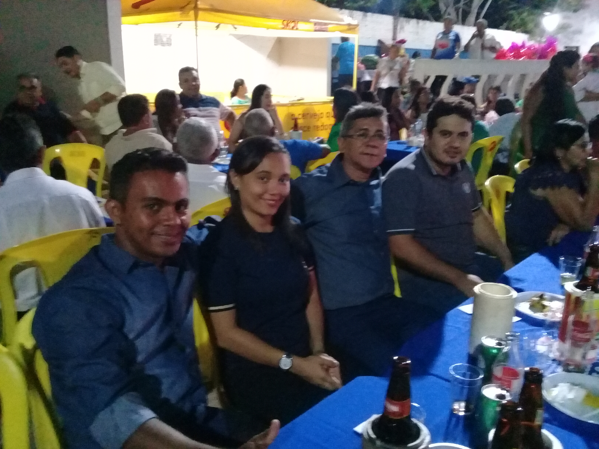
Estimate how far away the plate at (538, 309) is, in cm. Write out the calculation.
Edges: (514, 307), (563, 307)
True size ~ 14.6 cm
Size in pixels = 563 - 514 = 49 px
Focal length ~ 540 px
Depth = focal length * true size / size in pixels = 540 * 14.6 / 49 = 160.9 cm
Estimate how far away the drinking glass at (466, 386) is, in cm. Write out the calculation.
Edges: (465, 363), (468, 414)
True size ~ 10.7 cm
Size in pixels = sqrt((468 - 465)**2 + (414 - 363)**2) = 51 px
Depth = focal length * true size / size in pixels = 540 * 10.7 / 51 = 113.3 cm
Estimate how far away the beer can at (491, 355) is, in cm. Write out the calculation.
Edges: (494, 335), (483, 384)
True size ~ 11.1 cm
Size in pixels = sqrt((494 - 483)**2 + (384 - 335)**2) = 50 px
Depth = focal length * true size / size in pixels = 540 * 11.1 / 50 = 119.9 cm
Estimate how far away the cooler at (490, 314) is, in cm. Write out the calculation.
Edges: (478, 283), (473, 353)
True size ~ 17.1 cm
Size in pixels = sqrt((478 - 473)**2 + (353 - 283)**2) = 70 px
Depth = focal length * true size / size in pixels = 540 * 17.1 / 70 = 131.9 cm
